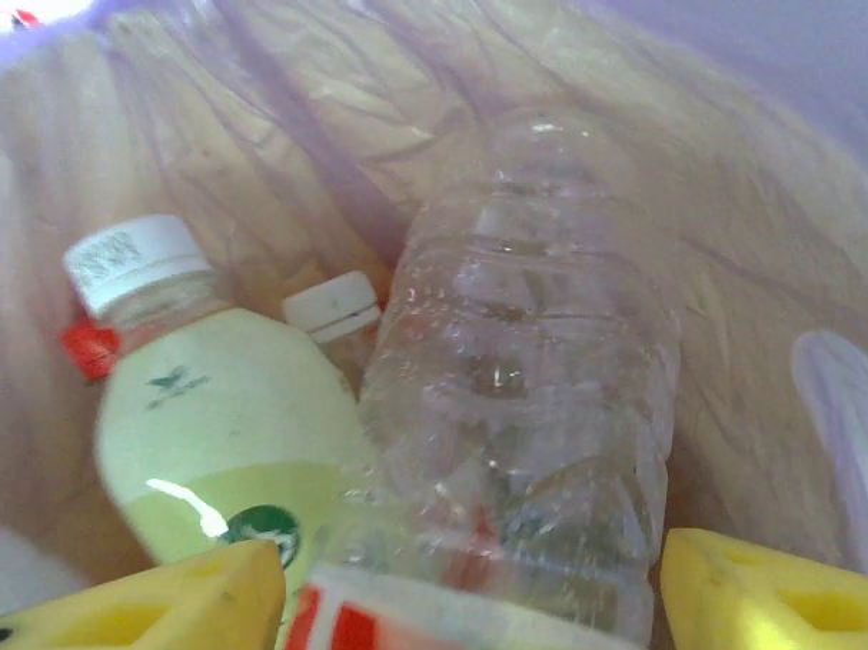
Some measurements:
| jaw alignment to the milky green bottle located at (215, 443) | Left: 5.6 centimetres / up: 0.1 centimetres |
| the milky green bottle located at (215, 443) depth from viewpoint | 12.3 centimetres |
